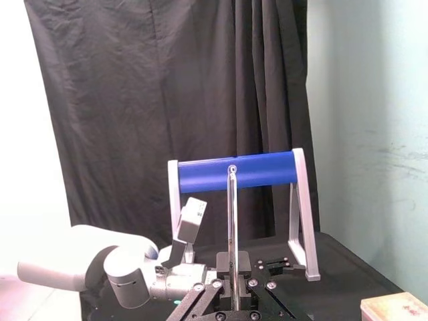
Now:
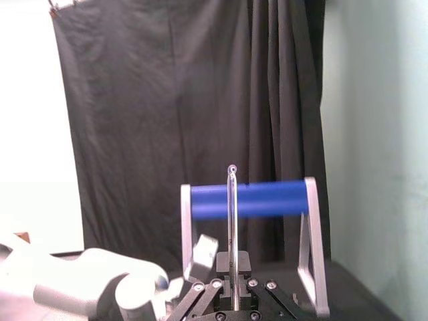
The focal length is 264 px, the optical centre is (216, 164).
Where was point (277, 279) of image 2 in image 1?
[269, 252]
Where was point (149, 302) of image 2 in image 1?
[138, 270]
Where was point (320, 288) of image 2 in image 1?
[311, 258]
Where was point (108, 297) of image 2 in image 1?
[96, 270]
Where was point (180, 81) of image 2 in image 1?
[164, 63]
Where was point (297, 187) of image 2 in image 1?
[285, 158]
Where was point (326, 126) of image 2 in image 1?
[312, 105]
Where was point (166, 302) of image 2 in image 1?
[156, 267]
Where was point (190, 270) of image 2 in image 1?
[178, 232]
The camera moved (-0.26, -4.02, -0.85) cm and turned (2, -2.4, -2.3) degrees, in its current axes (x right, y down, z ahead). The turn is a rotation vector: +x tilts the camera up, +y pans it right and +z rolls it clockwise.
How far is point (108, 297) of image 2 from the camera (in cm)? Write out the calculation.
Same point in image 1: (96, 270)
Lens distortion: small
Corrected for the turn = (96, 270) rotated by (-2, 2.4, 2.3) degrees = (103, 274)
Disparity in y = 274 − 297 = -23 px
Pixels from centre = 274 − 164 = 110 px
Depth = (focal length × move down − pixels from centre × move ahead) / disparity = (264 × (-4.02) − 110 × (-0.85)) / (-23) = (-1061.28 − (-93.5)) / (-23) = -967.78 / (-23) = 42.1 cm
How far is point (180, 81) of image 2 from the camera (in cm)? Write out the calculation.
Same point in image 1: (164, 63)
Lens distortion: small
Corrected for the turn = (164, 63) rotated by (-2, 2.4, 2.3) degrees = (180, 72)
Disparity in y = 72 − 81 = -9 px, too small to triangulate
Depth by eye ≈ 127.7 cm
